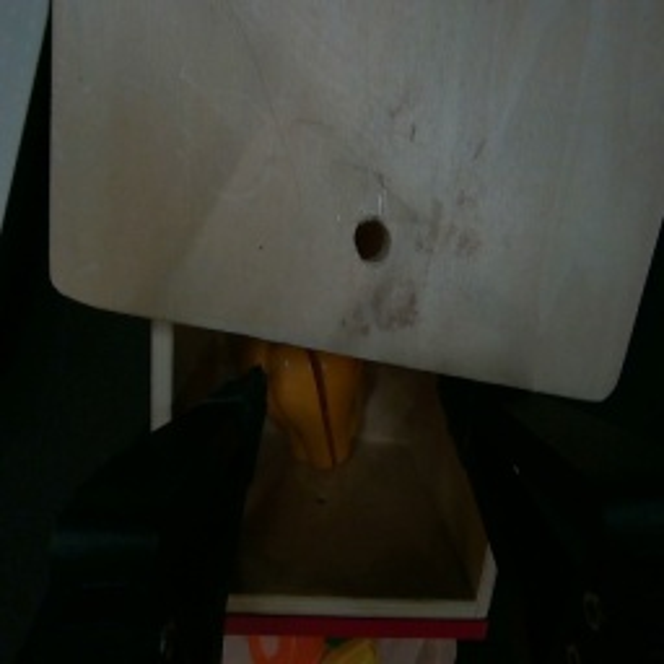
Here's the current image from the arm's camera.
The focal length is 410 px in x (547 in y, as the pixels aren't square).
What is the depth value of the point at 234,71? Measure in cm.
Estimated at 9.0 centimetres.

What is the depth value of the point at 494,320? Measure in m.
Depth: 0.105 metres.

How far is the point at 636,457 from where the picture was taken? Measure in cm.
Roughly 7.8 centimetres.

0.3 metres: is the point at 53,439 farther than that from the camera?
no

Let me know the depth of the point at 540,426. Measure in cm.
Maybe 9.2 centimetres.

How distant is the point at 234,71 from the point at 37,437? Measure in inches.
approx 7.6 inches

